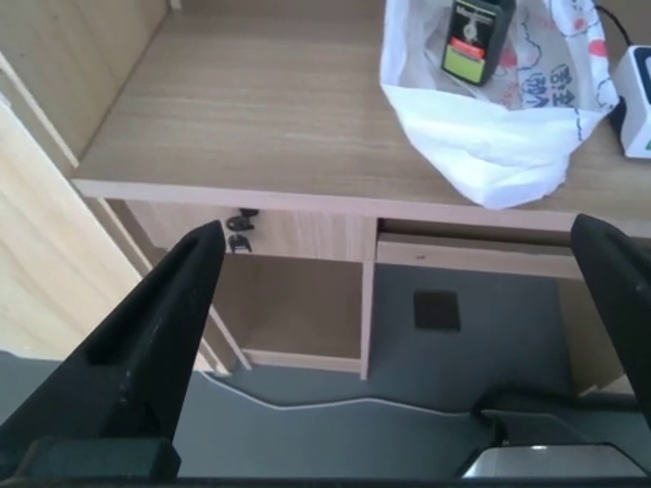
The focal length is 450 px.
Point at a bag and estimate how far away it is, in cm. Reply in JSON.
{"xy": [497, 133], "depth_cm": 41.0}
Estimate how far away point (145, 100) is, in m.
0.53
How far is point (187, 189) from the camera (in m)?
0.46
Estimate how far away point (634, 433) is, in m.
1.01
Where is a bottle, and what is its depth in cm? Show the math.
Pixel: (479, 56)
Opposite edges: (449, 28), (502, 45)
Span in pixels = √((502 − 449)² + (45 − 28)²) = 56 px
Actual span ≈ 6.4 cm
Depth = focal length × actual span / span in pixels = 450 × 6.4 / 56 = 51.4 cm
